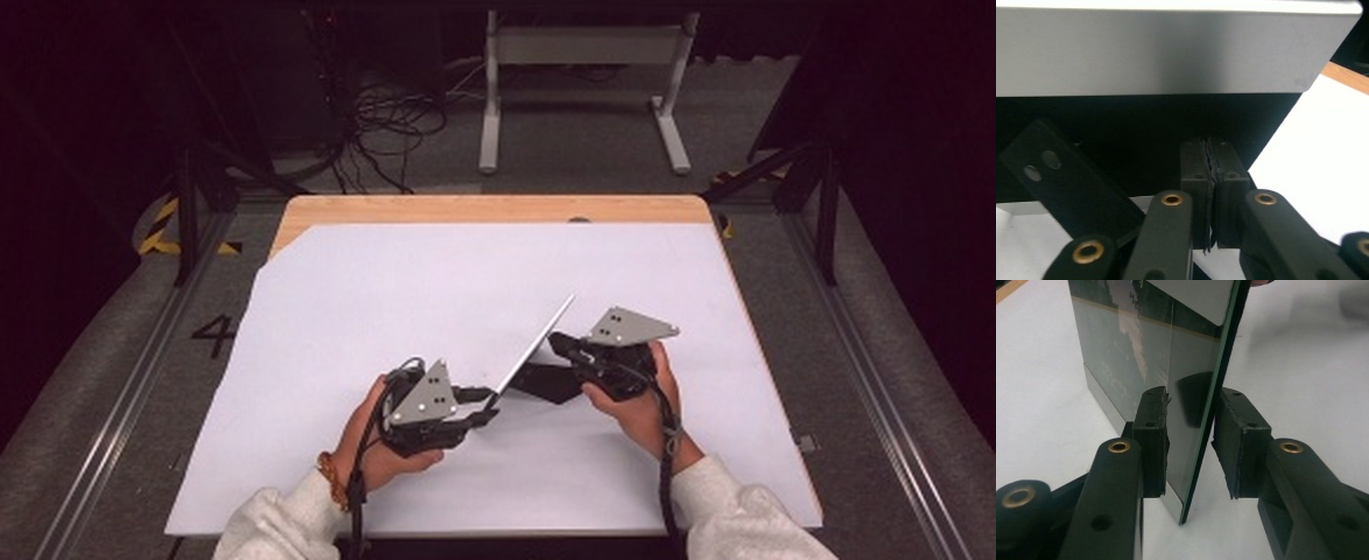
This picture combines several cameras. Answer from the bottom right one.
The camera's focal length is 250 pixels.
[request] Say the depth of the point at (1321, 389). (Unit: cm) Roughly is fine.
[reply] About 21 centimeters
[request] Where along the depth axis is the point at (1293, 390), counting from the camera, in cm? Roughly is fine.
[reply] About 21 centimeters
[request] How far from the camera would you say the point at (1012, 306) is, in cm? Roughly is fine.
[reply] About 37 centimeters
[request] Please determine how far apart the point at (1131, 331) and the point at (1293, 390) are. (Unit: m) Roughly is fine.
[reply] About 0.15 meters
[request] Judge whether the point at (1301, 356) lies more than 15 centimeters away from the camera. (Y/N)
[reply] Y
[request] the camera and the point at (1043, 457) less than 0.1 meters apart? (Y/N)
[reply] N
